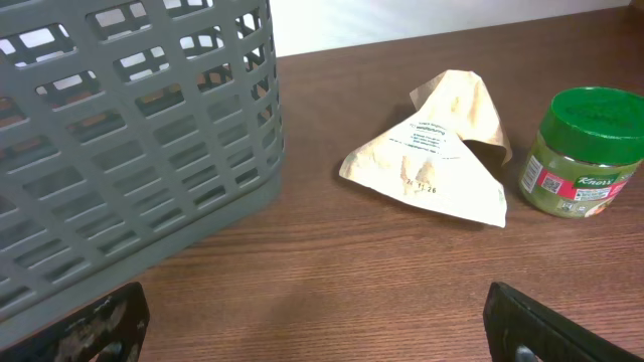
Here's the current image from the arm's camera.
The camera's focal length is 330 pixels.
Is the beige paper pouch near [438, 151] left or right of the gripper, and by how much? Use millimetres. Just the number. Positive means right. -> 94
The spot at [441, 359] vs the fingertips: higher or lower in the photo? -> lower
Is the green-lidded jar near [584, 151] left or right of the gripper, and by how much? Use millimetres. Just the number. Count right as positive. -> 182
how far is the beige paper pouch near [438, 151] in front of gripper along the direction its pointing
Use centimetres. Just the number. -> 17.6
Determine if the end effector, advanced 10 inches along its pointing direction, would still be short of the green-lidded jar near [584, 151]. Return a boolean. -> false
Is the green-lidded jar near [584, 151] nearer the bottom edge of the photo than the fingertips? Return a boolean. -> false
